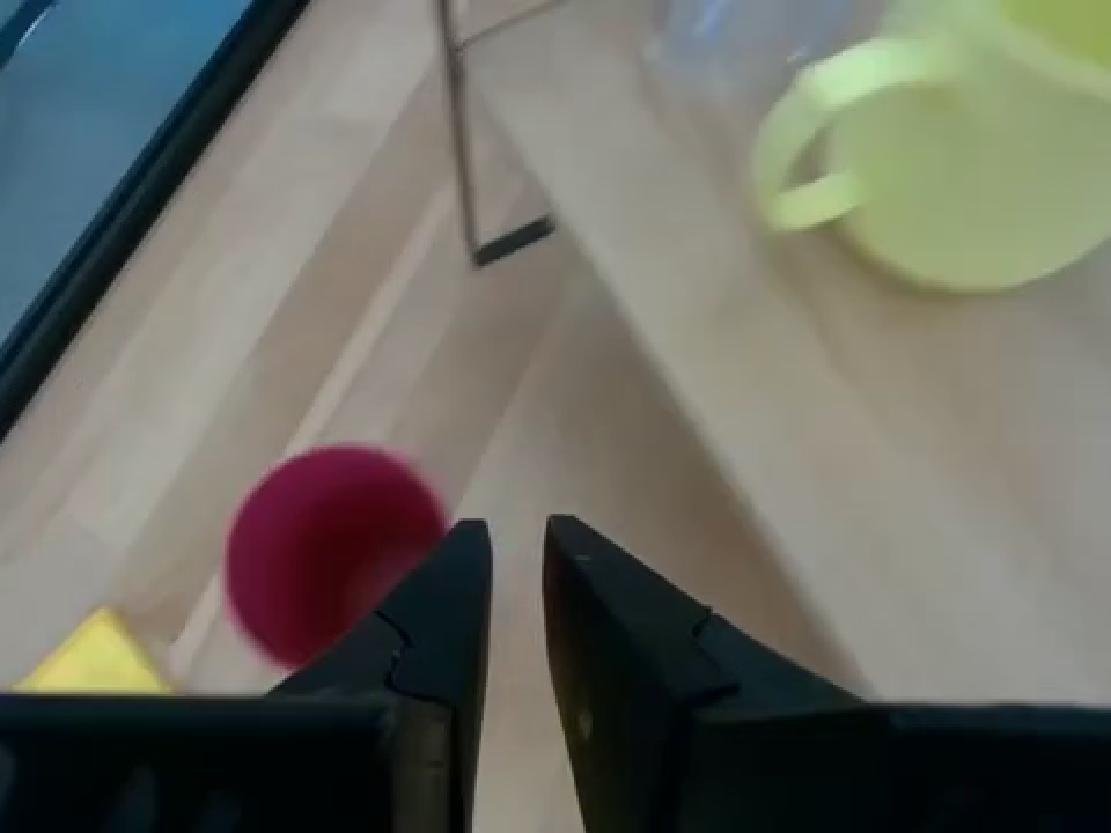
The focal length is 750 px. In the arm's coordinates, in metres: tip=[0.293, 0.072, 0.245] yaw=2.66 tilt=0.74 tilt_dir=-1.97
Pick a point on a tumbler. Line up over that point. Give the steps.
Tumbler: at (322, 549)
Where the gripper would land: (514, 677)
Offset right in the image ≈ -0.077 m
Offset up in the image ≈ 0.046 m
Image right, in the arm's axes = (cos(yaw), sin(yaw)) = (cos(2.66), sin(2.66)) = (-0.886, 0.463)
Image up, in the arm's axes = (-sin(yaw), cos(yaw)) = (-0.463, -0.886)
Move = offset right × image right + offset up × image up = -0.077 × (-0.886, 0.463) + 0.046 × (-0.463, -0.886) = (0.047, -0.076) m
New position = tip + move = (0.293, 0.072) + (0.047, -0.076) = (0.340, -0.004) m
Distance to move = √(0.047² + (-0.076)²) = 0.089 m
Lined up to begin with (within 0.02 m)? 0.089 ≥ 0.02, so no
